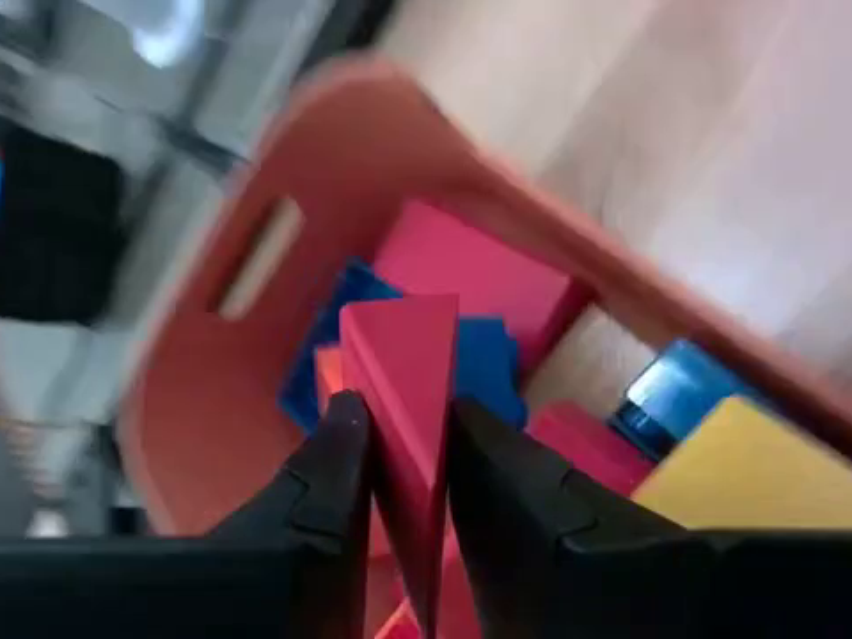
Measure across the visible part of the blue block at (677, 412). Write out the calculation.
Physical span ≈ 2.8 cm
Edges: (641, 449), (723, 366)
Span in the image = √((723 - 641)² + (449 - 366)²) = 117 px
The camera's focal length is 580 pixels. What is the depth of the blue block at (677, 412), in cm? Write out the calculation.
Depth = focal length × physical span / span in the image = 580 × 2.8 / 117 = 13.9 cm
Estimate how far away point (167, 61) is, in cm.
174.4
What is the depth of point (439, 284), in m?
0.18
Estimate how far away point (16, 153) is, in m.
1.59
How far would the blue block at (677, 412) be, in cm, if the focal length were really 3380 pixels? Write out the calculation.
Depth = focal length × physical span / span in the image = 3380 × 2.8 / 117 = 80.9 cm
